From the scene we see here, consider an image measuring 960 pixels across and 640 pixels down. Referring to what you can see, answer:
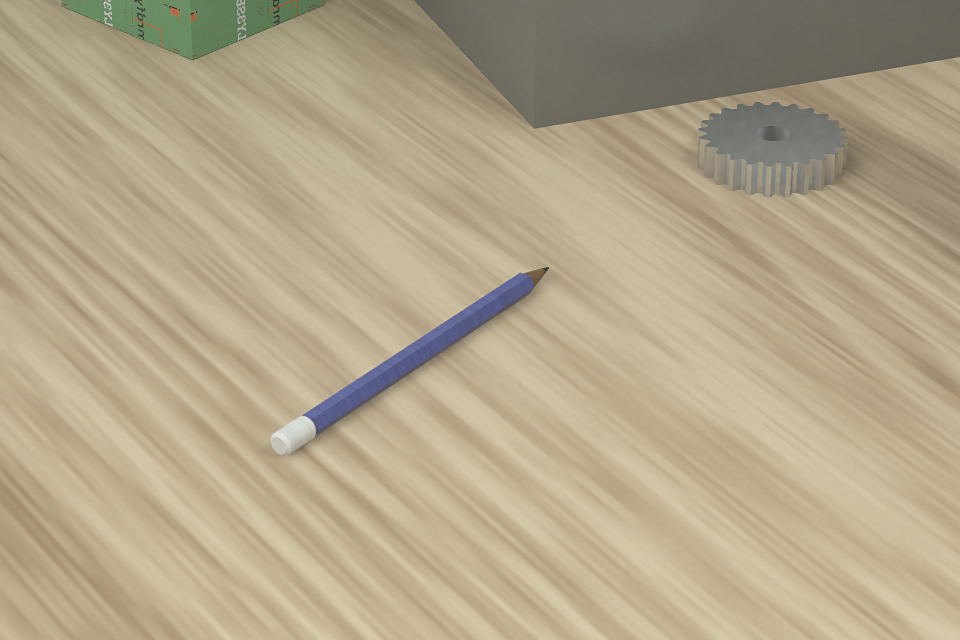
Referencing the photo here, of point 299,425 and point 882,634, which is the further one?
point 299,425

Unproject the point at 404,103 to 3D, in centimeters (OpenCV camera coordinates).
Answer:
(-2.7, -7.6, 111.0)

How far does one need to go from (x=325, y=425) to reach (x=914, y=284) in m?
0.204

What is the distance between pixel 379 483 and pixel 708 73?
277 mm

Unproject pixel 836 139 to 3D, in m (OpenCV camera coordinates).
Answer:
(0.120, -0.061, 1.060)

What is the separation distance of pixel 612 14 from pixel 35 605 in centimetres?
34.6

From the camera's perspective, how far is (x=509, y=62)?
3.622ft

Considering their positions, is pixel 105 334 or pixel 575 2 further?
pixel 575 2

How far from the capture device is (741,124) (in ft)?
3.510

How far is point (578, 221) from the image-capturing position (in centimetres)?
103.2

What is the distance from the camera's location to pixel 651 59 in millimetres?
1097

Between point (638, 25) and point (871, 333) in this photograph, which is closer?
point (871, 333)

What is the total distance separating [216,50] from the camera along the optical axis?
45.22 inches

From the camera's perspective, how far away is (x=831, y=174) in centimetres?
105.4

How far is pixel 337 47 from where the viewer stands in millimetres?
1152

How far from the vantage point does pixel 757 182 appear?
1.049 meters

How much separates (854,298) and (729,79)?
151mm
